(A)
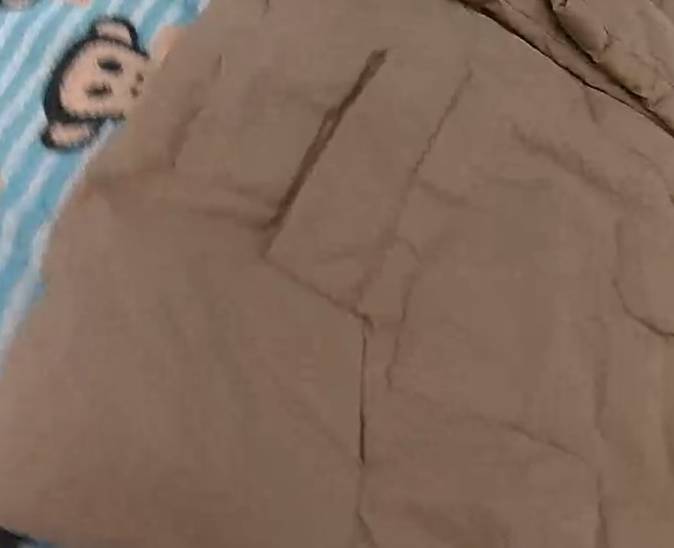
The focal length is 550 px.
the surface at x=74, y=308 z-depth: 16 centimetres.
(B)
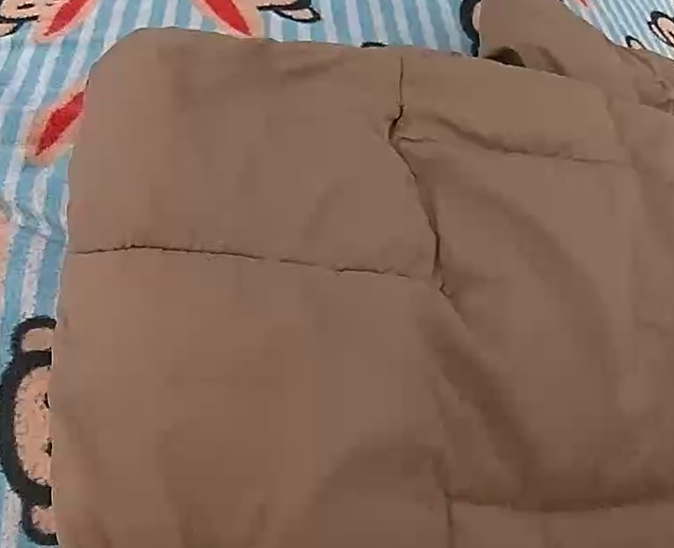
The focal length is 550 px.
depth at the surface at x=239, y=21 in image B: 29 centimetres.
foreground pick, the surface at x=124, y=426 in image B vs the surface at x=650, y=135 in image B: The surface at x=124, y=426 in image B.
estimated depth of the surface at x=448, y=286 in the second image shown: 16 centimetres.
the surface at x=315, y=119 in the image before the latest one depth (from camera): 20 centimetres.
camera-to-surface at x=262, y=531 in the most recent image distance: 13 centimetres.
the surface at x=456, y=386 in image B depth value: 15 centimetres.
